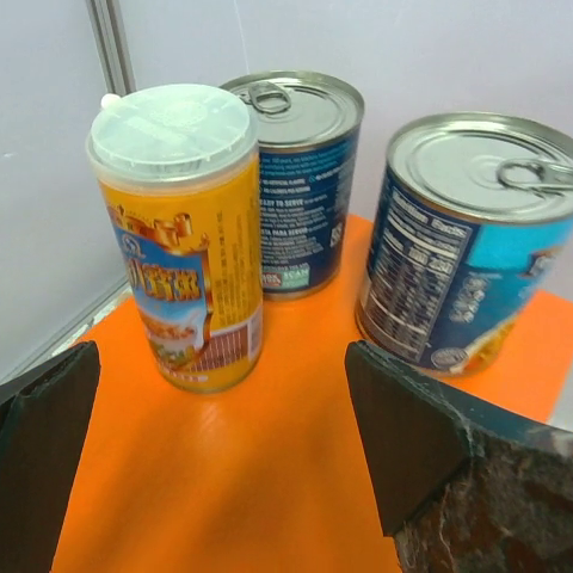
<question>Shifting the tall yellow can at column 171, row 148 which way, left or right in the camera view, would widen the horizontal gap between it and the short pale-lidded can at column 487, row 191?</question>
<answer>left</answer>
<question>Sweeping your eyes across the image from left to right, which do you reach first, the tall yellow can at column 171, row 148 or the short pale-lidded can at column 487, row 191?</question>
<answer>the tall yellow can</answer>
